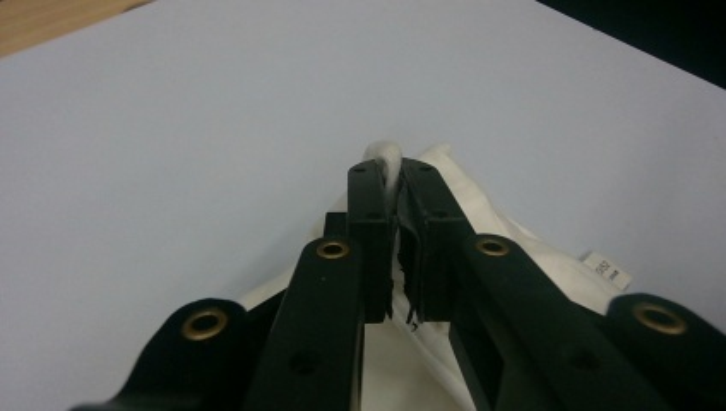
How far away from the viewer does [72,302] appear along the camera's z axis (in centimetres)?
15.4

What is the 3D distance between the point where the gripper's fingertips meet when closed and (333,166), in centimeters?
9.7

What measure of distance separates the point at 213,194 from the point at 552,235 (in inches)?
6.89

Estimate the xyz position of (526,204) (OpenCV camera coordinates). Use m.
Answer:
(0.088, -0.001, 0.201)

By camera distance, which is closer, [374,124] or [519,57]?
[374,124]

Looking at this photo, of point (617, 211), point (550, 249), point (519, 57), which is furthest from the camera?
point (519, 57)

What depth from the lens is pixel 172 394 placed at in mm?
50

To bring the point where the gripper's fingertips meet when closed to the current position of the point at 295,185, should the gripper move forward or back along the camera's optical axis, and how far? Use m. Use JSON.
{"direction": "forward", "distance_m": 0.084}

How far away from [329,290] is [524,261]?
0.126 feet

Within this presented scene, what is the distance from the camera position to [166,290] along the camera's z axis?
15.7 cm

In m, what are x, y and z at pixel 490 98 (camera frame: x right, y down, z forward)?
(0.085, -0.071, 0.247)

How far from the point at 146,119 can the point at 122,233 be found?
2.93 inches

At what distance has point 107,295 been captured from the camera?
0.511 ft

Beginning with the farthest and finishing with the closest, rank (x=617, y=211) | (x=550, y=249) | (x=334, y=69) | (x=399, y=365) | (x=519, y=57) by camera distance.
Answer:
(x=519, y=57) > (x=334, y=69) > (x=617, y=211) > (x=550, y=249) > (x=399, y=365)

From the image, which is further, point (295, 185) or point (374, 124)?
point (374, 124)

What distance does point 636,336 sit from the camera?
5.8cm

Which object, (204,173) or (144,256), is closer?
(144,256)

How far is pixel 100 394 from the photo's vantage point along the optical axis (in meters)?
0.14

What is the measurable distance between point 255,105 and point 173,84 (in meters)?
0.05

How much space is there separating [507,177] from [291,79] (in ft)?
0.48

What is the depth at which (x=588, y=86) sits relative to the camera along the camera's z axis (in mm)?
268

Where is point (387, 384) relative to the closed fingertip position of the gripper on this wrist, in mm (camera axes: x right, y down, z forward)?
(5, 76, 40)

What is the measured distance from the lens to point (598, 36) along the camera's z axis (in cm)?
30.7

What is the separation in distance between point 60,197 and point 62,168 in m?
0.02

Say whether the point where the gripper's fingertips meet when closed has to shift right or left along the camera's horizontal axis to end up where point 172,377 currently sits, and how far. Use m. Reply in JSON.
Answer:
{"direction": "left", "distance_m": 0.032}

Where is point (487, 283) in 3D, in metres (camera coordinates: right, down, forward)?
(0.022, 0.014, 0.067)

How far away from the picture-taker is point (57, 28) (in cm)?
27.2
